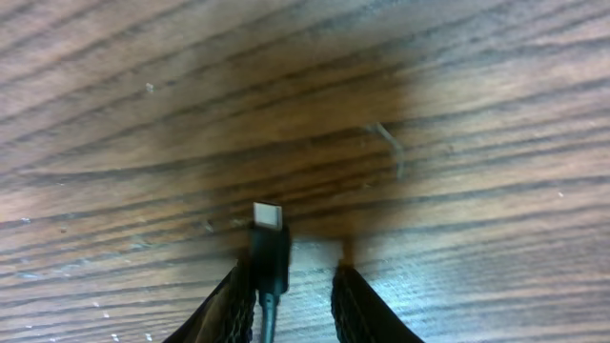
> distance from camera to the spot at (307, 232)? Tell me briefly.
The distance between the lens and the spot at (307, 232) is 0.093 metres.
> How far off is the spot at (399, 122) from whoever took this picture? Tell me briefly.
From the lens, the spot at (399, 122) is about 0.081 metres away.
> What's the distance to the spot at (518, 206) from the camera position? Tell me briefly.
The estimated depth of the spot at (518, 206) from the camera is 0.086 metres.
